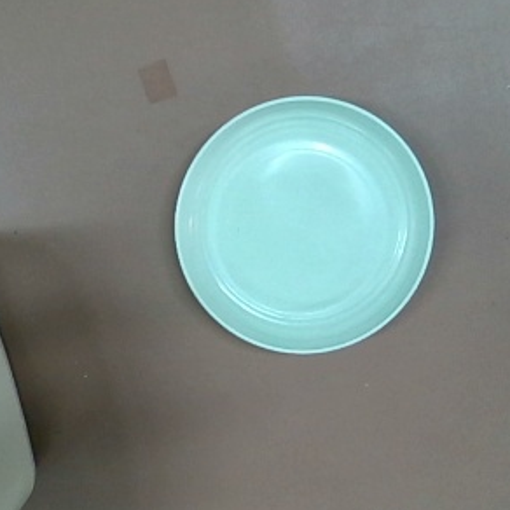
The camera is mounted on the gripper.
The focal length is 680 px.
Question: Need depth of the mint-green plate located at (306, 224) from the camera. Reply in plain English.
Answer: The mint-green plate located at (306, 224) sits 53.8 centimeters from the camera.

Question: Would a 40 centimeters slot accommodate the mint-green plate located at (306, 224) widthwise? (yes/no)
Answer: Yes

